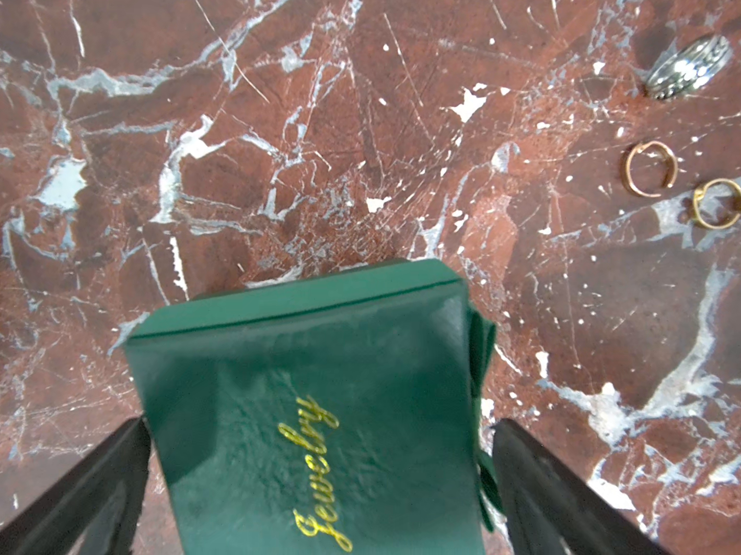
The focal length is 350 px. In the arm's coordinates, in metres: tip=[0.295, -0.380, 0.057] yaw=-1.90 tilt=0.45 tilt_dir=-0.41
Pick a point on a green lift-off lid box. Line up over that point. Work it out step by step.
Green lift-off lid box: at (313, 389)
Where the gripper would land: (324, 439)
Gap right in the picture ≈ -0.003 m
Gap up in the picture ≈ 0.016 m
Picture right, in the arm's axes = (cos(yaw), sin(yaw)) = (cos(-1.90), sin(-1.90)) = (-0.323, -0.946)
Picture up, in the arm's axes = (-sin(yaw), cos(yaw)) = (0.946, -0.323)
Move = gap right × picture right + gap up × picture up = -0.003 × (-0.323, -0.946) + 0.016 × (0.946, -0.323) = (0.016, -0.002) m
New position = tip + move = (0.295, -0.380) + (0.016, -0.002) = (0.311, -0.382) m
Length of the move = √(0.016² + (-0.002)²) = 0.016 m
Lined up before the move (within 0.02 m)? 0.016 < 0.02, so yes
